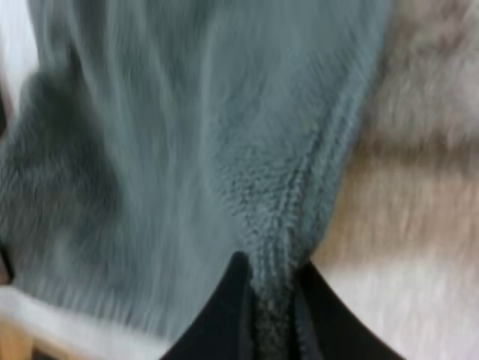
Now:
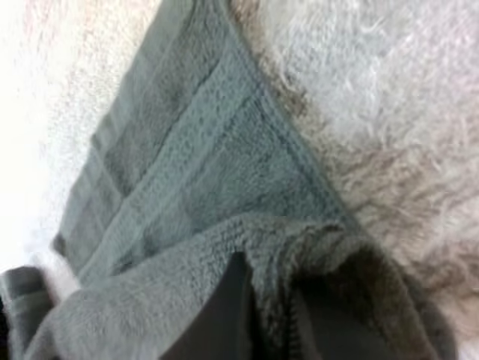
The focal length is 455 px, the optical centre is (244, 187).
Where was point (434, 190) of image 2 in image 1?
out of view
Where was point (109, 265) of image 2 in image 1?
out of view
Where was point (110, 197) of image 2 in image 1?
out of view
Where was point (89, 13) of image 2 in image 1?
out of view
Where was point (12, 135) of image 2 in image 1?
out of view
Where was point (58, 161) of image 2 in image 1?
out of view
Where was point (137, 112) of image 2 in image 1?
out of view
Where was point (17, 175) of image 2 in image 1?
out of view
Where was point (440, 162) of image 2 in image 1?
out of view
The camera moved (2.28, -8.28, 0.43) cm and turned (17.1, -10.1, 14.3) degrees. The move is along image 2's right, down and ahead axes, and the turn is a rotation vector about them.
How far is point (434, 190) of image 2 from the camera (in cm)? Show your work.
Match in image 1: out of view, so can't triangulate
Depth by eye ≈ 12.6 cm
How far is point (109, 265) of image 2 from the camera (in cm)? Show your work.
Match in image 1: out of view, so can't triangulate
Depth by eye ≈ 31.6 cm
